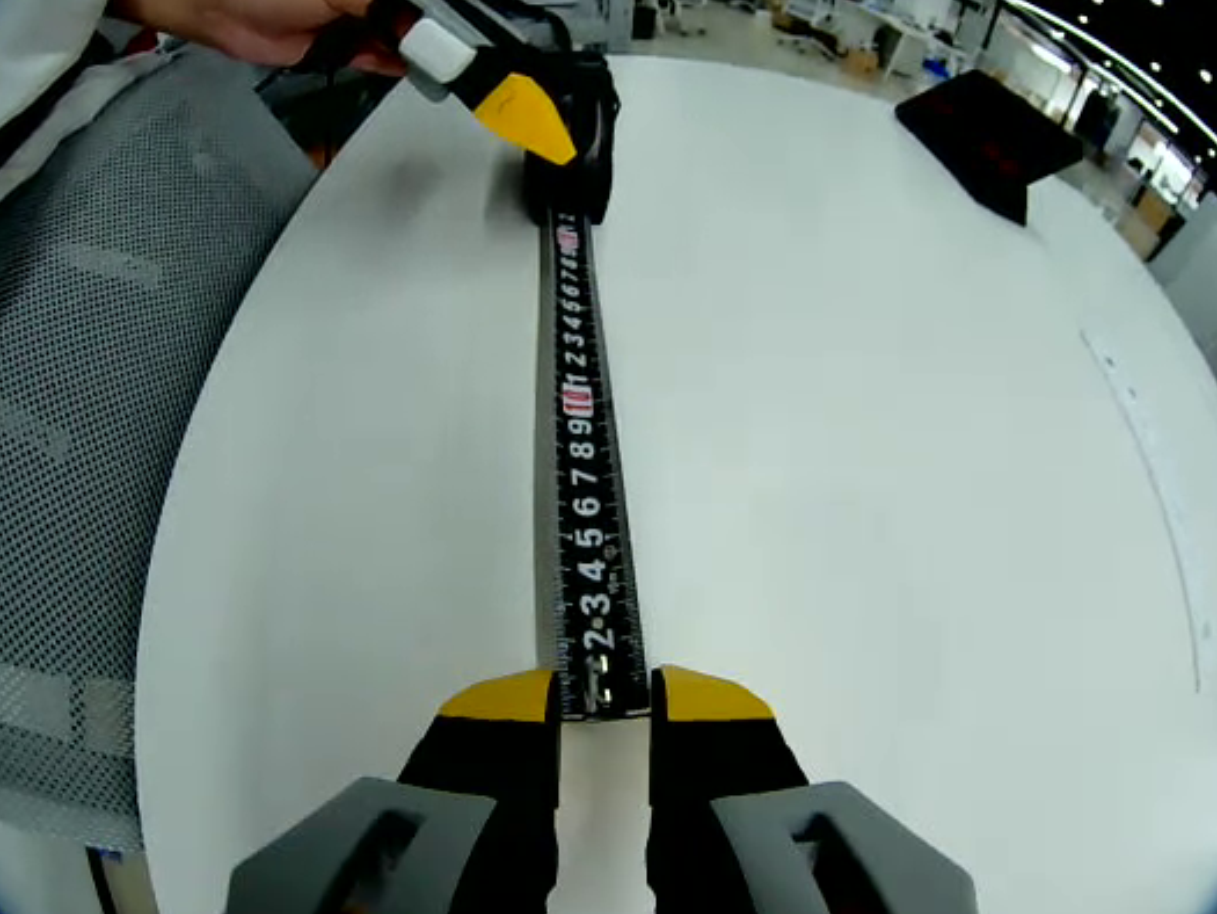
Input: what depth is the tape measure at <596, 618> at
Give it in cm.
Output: It's about 12.5 cm away.
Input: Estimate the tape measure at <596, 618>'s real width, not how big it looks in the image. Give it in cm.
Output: My estimate is 2.3 cm.
